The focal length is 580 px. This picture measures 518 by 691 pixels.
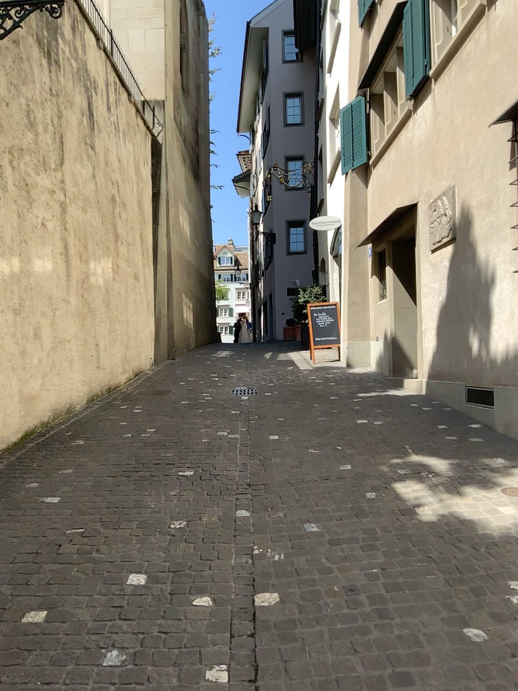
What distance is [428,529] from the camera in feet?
11.1

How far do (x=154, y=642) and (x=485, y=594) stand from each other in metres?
1.52

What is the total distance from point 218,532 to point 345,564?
82cm

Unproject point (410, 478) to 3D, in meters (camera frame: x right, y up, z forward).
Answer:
(1.11, -0.99, 4.25)

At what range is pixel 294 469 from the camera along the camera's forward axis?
453 cm

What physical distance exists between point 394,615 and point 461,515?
4.05 ft

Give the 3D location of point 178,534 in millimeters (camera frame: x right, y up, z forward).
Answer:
(-485, -1128, 3404)

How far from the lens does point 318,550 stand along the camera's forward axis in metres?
3.16

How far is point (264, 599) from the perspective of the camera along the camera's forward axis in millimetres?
2705

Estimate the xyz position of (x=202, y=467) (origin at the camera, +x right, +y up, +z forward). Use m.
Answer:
(-0.46, -0.99, 4.63)

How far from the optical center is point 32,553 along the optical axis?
10.3ft

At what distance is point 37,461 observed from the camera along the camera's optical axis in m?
4.79

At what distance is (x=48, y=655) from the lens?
2285 mm

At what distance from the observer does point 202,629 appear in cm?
249

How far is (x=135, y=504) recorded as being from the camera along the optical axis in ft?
12.6
